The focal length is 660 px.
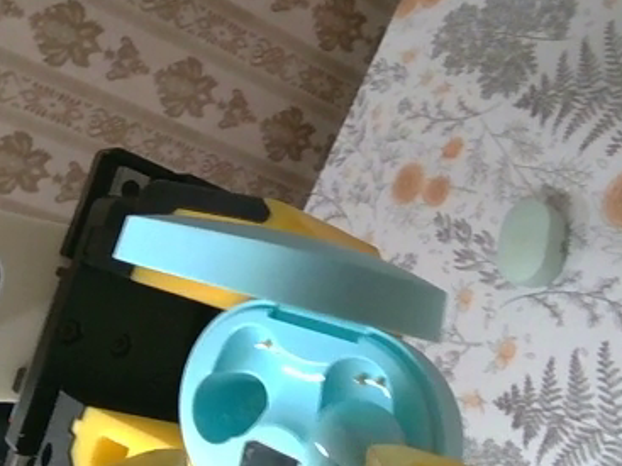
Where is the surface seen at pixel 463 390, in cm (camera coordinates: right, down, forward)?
(11.0, 11.5, 49.1)

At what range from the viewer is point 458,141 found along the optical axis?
1.885ft

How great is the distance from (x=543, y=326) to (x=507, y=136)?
0.159m

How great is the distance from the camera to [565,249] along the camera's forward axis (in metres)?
0.458

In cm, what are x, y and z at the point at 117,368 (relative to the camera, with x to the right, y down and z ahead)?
(-5.2, 3.7, 17.6)

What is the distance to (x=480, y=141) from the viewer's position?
0.554 m

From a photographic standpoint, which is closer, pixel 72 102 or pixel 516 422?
pixel 516 422

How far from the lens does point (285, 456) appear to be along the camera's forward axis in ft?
0.387

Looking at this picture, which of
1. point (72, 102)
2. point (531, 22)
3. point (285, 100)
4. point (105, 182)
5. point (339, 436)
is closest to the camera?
point (339, 436)

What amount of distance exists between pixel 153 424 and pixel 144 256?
6.1 cm

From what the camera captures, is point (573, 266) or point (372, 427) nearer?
point (372, 427)

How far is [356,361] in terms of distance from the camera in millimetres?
116

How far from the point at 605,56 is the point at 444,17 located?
198 millimetres

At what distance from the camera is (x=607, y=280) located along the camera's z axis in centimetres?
42.7

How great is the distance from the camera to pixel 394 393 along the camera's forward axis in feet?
0.371

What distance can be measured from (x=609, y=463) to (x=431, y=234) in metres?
0.231

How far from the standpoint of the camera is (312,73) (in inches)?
30.48

